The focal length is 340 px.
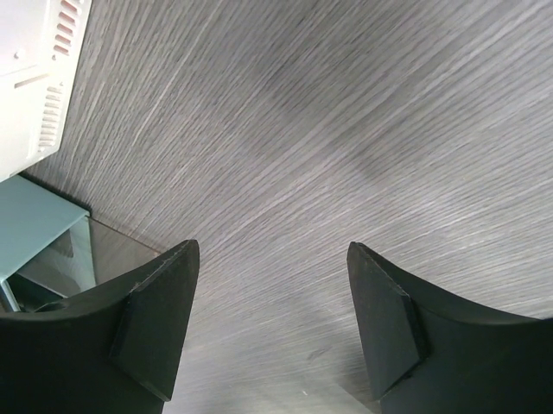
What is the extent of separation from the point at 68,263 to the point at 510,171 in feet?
1.260

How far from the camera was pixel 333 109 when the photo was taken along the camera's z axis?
0.162 meters

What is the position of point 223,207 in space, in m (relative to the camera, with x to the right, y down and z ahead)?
(-0.037, 0.001, 0.228)

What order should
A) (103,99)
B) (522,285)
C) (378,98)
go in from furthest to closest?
(103,99) > (522,285) > (378,98)

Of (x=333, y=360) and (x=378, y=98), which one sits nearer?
(x=378, y=98)

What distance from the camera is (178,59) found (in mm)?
174

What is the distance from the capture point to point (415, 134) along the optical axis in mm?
156

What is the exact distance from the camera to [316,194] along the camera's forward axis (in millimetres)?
195

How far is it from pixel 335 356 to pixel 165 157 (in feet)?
0.709

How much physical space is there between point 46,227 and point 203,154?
15.5 centimetres

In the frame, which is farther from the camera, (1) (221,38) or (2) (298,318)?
(2) (298,318)

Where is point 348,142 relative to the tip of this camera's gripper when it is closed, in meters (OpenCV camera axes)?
(0.038, -0.050, 0.021)

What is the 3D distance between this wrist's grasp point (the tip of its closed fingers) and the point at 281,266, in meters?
0.098

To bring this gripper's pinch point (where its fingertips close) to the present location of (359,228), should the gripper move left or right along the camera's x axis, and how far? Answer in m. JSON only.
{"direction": "right", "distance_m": 0.051}

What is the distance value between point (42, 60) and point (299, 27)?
13.2cm

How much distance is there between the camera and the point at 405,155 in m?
0.164

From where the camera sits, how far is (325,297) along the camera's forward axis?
0.815 ft

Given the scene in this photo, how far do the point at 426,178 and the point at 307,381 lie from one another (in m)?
0.260

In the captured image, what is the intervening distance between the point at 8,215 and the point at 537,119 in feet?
1.102

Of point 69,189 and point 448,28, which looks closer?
point 448,28

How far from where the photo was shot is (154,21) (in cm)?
16.6

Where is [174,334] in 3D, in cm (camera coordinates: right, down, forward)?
(-3.5, 4.4, 11.5)

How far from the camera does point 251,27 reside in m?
0.152

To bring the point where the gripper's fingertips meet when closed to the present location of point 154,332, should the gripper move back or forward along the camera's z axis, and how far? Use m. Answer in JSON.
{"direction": "back", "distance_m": 0.053}

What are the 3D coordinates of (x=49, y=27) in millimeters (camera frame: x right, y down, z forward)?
(-109, -86, 160)

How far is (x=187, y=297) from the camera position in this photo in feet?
0.436

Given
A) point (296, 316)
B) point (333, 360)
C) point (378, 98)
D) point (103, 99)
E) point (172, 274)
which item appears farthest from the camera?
point (333, 360)
